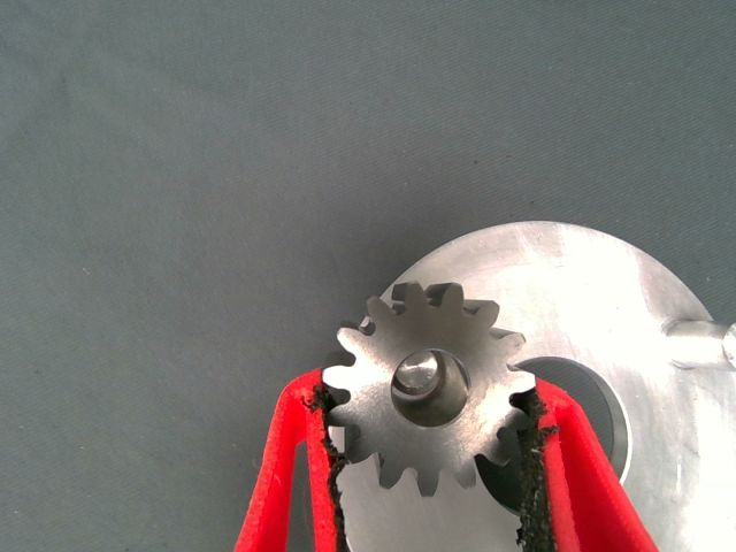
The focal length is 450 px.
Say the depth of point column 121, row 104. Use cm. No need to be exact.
14 cm

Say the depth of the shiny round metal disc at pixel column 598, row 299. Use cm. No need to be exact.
14 cm

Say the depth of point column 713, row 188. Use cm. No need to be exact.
16 cm

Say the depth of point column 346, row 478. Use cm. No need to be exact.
12 cm

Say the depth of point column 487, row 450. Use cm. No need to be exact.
8 cm

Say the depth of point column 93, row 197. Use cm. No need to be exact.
14 cm

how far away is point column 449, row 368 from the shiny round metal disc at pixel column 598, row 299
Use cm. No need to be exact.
7 cm

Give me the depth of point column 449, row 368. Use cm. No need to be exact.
9 cm

